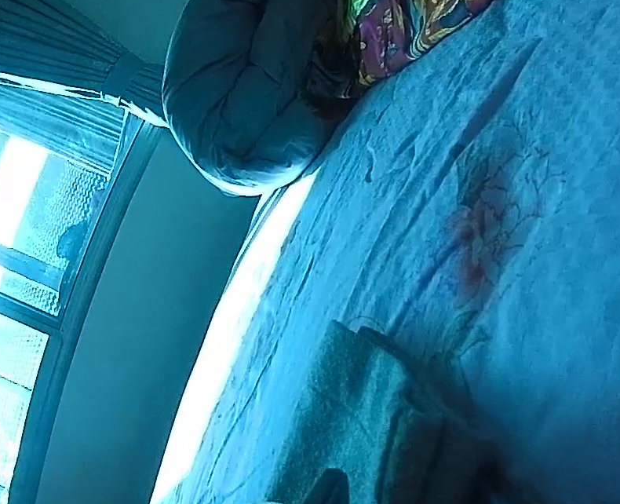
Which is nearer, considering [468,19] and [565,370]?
[565,370]

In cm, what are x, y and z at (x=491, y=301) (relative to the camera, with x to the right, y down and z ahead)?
(6.1, 1.6, 19.2)

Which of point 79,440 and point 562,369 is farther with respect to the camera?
point 79,440

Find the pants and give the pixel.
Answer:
(381,443)

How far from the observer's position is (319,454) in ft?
0.703

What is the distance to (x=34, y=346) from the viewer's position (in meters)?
1.945

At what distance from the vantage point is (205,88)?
745 millimetres

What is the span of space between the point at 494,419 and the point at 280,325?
14.94 inches

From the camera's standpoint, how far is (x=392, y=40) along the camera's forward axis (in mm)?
489

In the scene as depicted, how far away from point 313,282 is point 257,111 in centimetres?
34.8

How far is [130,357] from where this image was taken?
180.3cm

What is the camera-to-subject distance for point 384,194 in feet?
1.274

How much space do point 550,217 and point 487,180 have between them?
2.38 inches

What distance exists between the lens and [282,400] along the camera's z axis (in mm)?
382

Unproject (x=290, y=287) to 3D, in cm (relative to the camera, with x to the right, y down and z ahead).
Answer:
(-1.8, 3.3, 55.1)

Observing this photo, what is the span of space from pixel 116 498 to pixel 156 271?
759mm

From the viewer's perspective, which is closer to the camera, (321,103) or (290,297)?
(290,297)

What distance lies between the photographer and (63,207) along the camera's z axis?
2225 millimetres
